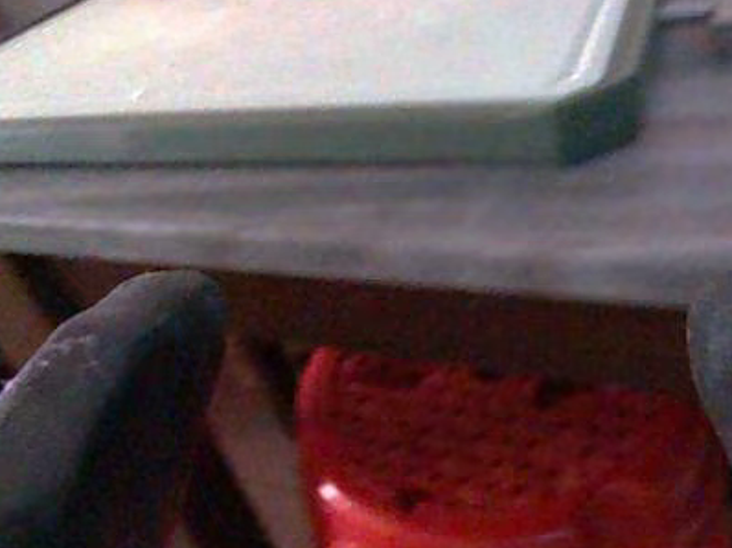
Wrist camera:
Depth to the point at <537, 195>, please. Give it in centimetres. 22 cm.
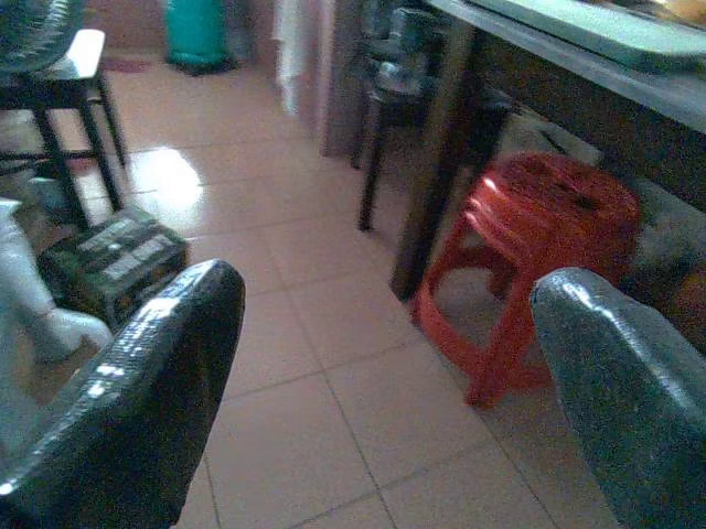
Depth to the point at <413, 95>, please. Give it in centimetres. 117 cm.
